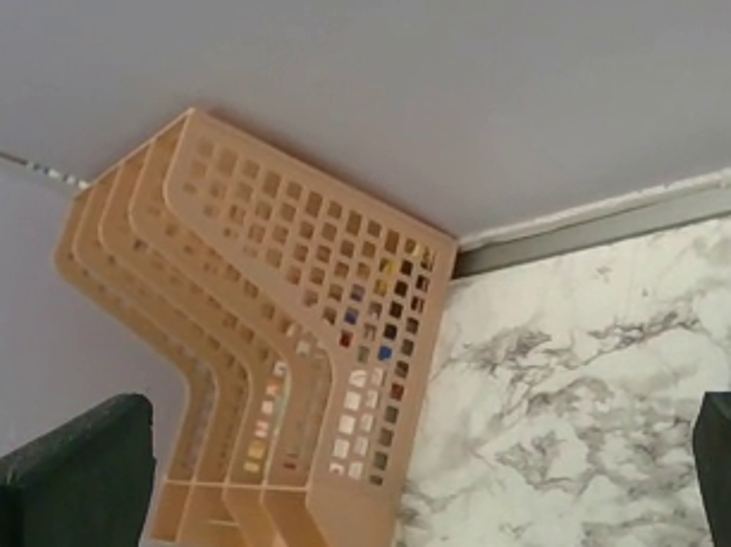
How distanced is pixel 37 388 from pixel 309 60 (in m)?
0.513

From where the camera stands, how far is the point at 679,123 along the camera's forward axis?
60.0 centimetres

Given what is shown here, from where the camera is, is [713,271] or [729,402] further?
[713,271]

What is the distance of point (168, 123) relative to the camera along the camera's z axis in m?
0.824

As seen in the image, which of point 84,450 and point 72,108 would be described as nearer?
point 84,450

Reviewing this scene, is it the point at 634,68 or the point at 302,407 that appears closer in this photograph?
the point at 634,68

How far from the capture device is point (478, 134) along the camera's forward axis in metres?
0.689

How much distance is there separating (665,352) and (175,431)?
60.5 centimetres

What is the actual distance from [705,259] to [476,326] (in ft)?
0.792

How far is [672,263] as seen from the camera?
637 millimetres

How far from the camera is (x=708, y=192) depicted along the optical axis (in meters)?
0.636

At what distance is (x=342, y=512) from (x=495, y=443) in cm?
14.4

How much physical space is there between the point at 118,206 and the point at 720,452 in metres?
0.773

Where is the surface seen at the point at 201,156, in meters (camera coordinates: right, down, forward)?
(-0.127, -0.092, 0.760)

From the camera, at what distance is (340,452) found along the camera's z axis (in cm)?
78.6

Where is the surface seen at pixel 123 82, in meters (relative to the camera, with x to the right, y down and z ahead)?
(-0.190, -0.151, 0.769)

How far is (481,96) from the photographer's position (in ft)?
2.106

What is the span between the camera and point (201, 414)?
1.033 m

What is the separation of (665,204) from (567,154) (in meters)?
0.080

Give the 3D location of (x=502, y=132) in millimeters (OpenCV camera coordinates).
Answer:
(100, -102, 676)

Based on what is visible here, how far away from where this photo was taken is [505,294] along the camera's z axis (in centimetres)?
78.9

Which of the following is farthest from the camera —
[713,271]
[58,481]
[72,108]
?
[72,108]

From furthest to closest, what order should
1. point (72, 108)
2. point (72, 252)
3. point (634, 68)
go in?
point (72, 252)
point (72, 108)
point (634, 68)
